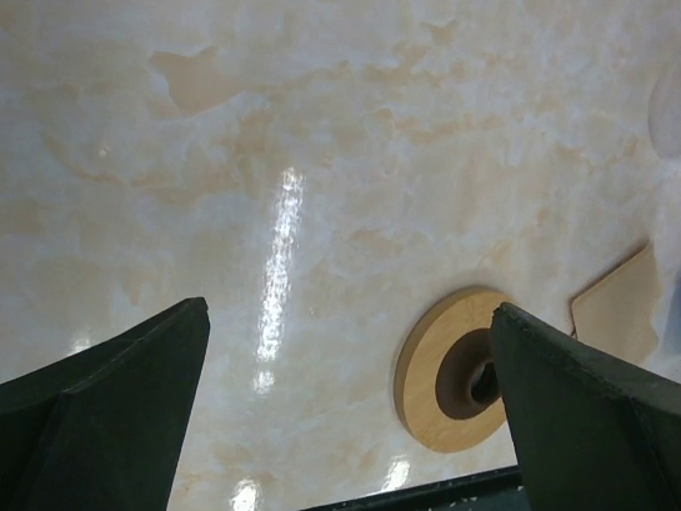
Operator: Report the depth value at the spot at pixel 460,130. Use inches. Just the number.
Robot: 12.1
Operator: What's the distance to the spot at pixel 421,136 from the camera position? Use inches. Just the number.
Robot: 11.6
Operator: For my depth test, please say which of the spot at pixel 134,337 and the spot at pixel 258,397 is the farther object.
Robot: spot at pixel 258,397
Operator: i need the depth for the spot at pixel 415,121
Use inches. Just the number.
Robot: 11.4
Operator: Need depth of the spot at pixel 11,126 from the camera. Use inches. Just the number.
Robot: 7.7
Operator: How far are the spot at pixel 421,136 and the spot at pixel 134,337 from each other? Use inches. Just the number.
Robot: 8.9
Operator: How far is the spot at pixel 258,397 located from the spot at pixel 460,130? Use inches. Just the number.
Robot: 8.0
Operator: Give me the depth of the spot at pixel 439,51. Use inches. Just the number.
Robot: 11.3
